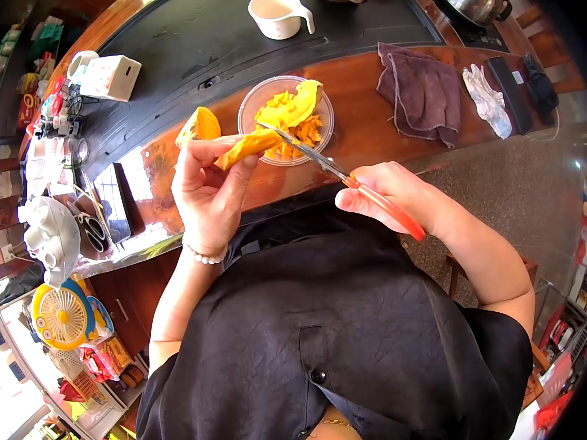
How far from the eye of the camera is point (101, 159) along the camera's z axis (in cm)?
36.1

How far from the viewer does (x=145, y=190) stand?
1.852 ft

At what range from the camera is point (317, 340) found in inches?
6.72

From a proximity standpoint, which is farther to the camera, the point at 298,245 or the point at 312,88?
the point at 298,245

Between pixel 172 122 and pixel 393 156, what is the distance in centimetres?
36.3

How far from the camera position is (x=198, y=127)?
27.0cm

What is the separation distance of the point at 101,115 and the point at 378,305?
635 millimetres

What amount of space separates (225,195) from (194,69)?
0.299 m

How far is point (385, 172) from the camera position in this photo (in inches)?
8.36

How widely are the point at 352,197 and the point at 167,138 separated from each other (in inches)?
12.61

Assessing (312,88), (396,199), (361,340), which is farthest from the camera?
(312,88)

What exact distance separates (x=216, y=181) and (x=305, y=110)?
130 millimetres

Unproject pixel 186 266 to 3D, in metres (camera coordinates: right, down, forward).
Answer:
(-0.123, 0.053, 0.237)

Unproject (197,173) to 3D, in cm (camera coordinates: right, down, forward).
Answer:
(-8.6, -4.3, 18.8)

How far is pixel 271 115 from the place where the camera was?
0.850 ft

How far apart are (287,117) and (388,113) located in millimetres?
157

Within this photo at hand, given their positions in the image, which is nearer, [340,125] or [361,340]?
[361,340]

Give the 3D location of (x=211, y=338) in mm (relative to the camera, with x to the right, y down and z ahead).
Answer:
(-80, 120, 194)

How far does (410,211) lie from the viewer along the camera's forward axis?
19.2 centimetres

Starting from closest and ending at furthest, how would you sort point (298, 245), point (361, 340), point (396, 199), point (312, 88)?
point (361, 340), point (396, 199), point (312, 88), point (298, 245)

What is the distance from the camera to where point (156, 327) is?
257 mm

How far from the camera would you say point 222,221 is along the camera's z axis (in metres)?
0.204

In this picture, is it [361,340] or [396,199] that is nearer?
[361,340]
